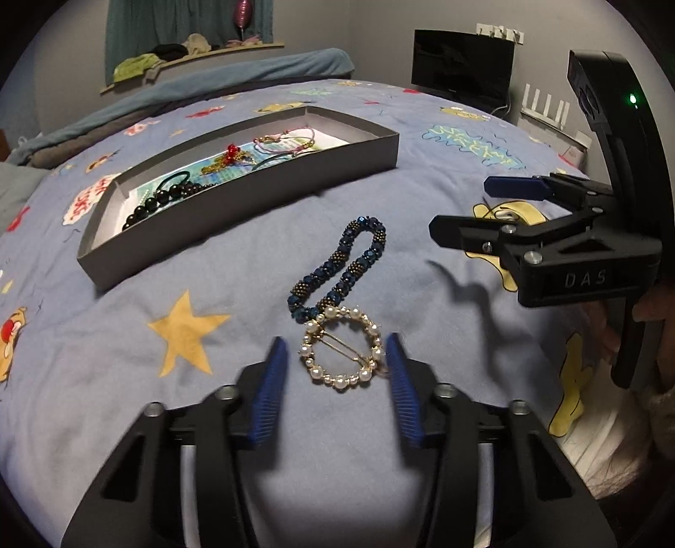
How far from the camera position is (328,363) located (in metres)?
0.117

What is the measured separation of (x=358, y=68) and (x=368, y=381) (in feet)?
8.717

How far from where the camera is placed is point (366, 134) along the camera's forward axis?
0.252 metres

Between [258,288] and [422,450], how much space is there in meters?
0.116

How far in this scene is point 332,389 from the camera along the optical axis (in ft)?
0.363

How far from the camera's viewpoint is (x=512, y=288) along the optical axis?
0.146 m

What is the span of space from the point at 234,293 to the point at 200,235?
6.6 centimetres

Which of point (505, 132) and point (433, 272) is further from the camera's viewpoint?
point (505, 132)

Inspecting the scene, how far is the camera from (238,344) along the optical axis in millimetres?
121

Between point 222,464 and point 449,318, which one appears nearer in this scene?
point 222,464

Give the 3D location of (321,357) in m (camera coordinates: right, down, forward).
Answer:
(-0.007, 0.037, 0.119)

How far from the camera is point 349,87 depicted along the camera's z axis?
0.731 metres

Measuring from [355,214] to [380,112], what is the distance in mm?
393

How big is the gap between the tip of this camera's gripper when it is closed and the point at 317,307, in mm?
22

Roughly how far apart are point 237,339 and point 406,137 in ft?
1.117

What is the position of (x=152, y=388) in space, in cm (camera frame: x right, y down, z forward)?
(-9.4, 5.6, 9.8)

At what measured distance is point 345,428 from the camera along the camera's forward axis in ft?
0.324

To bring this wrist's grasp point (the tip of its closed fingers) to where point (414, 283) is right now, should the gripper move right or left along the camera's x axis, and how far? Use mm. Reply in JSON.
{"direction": "right", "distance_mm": 44}

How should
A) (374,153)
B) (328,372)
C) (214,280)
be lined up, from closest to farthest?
(328,372)
(214,280)
(374,153)

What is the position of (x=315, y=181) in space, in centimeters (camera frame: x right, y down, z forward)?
(-1.7, -7.7, 19.7)

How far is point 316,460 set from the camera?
0.088m

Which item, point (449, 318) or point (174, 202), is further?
point (174, 202)

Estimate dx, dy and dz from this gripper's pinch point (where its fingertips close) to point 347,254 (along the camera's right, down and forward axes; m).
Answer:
(0.006, -0.049, 0.021)

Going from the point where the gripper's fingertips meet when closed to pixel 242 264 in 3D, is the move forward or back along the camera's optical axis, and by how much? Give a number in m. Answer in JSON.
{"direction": "forward", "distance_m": 0.019}

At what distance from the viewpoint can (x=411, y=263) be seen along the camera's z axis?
5.96 inches

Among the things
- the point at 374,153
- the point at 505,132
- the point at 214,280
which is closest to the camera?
the point at 214,280

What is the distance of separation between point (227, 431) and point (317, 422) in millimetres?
49
